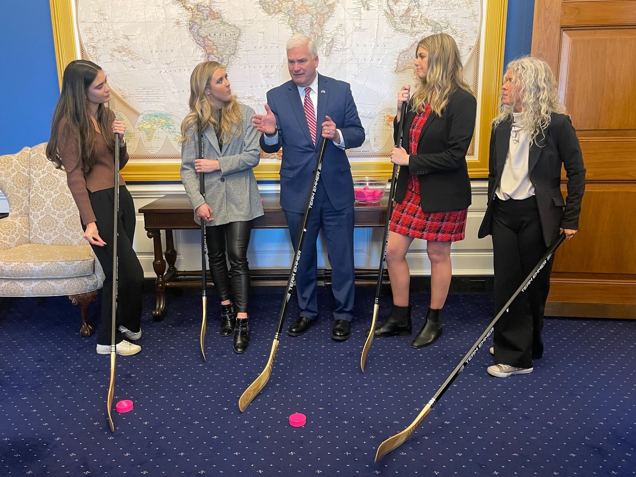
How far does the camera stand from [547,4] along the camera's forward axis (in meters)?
3.19

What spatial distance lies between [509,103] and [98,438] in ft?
8.12

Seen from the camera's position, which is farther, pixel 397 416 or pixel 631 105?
pixel 631 105

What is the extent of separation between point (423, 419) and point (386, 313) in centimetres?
136

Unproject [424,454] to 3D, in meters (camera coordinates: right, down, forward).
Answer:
(0.43, 0.88, 2.18)

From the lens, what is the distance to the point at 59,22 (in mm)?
3711

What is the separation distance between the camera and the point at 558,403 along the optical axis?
2533 millimetres

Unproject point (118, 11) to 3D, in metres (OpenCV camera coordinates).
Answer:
(-1.37, -1.57, 3.70)

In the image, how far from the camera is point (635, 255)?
3.43 meters

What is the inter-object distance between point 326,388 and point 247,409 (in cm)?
42

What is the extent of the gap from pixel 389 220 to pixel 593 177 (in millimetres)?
1404

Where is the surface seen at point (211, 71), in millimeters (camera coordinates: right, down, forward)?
(-570, -896, 2877)

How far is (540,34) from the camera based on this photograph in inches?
127

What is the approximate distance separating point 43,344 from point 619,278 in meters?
3.66

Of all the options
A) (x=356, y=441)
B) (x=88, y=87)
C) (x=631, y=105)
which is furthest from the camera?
(x=631, y=105)

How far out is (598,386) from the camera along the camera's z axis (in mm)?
2678

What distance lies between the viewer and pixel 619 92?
10.6 feet

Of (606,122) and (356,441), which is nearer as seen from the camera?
(356,441)

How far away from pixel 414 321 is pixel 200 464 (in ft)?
5.88

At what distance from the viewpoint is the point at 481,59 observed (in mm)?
3660

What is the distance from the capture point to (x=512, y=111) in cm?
269

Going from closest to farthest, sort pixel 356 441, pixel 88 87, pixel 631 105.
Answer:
pixel 356 441, pixel 88 87, pixel 631 105
